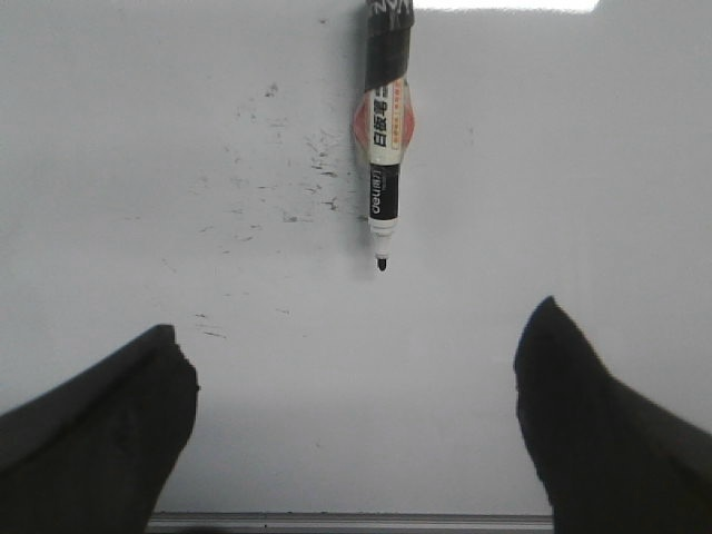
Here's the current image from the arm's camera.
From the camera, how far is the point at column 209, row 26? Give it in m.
0.258 metres
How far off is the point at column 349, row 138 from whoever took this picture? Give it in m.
0.279 metres
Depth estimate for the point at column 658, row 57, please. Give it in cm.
26.4 centimetres
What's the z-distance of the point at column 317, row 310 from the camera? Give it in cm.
31.5 centimetres
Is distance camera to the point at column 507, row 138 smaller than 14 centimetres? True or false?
False
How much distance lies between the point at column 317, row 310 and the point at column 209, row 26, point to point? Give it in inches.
6.3 inches
